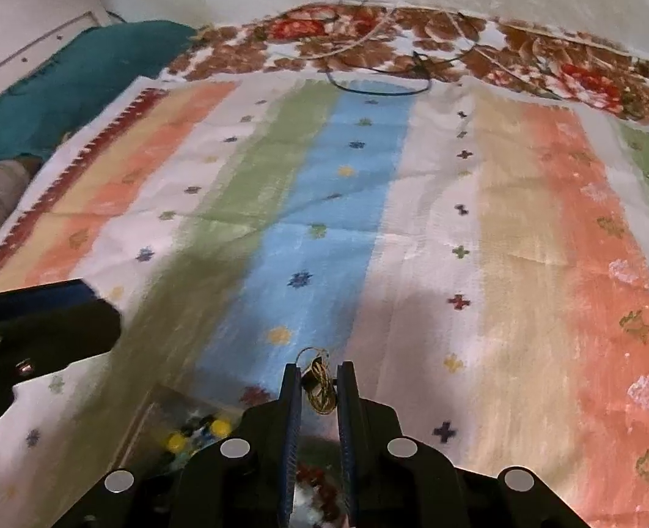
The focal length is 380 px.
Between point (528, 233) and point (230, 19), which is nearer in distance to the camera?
point (528, 233)

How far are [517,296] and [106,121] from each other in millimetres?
798

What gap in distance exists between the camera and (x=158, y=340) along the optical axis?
0.305m

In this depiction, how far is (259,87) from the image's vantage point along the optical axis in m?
0.639

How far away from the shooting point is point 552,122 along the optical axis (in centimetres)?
49.6

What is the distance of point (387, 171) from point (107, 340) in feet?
1.260

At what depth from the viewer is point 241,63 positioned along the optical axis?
0.732m

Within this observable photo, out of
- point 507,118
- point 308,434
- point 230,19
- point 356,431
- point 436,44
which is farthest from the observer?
point 230,19

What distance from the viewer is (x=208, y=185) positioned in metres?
0.453

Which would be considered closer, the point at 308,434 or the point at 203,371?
the point at 308,434

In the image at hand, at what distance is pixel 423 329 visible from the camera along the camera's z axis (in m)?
0.289

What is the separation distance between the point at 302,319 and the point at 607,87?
30.13 inches

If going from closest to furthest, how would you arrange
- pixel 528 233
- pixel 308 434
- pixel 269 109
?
pixel 308 434
pixel 528 233
pixel 269 109

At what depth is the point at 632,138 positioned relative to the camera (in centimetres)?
46.3

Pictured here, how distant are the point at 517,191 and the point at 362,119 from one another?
246 millimetres

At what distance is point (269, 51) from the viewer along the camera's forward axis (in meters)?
0.751

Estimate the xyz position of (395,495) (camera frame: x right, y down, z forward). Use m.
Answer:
(0.015, 0.048, 0.067)

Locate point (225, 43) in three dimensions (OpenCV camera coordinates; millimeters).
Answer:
(-245, -554, 804)

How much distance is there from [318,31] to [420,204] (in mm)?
647

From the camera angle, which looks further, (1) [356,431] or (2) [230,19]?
(2) [230,19]

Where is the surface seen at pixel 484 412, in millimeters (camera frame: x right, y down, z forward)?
(115, 104, 237)

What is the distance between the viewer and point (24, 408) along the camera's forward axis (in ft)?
0.835

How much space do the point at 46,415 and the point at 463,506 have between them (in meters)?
0.350
